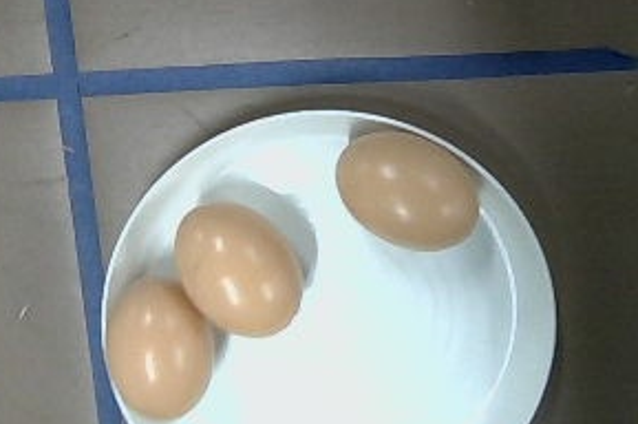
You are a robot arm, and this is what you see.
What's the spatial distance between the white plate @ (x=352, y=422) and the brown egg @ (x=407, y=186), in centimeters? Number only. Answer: 12.0
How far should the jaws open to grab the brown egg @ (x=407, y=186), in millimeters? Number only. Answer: 56
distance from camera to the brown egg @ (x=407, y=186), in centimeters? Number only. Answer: 38.3
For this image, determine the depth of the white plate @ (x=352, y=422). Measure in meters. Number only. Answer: 0.439
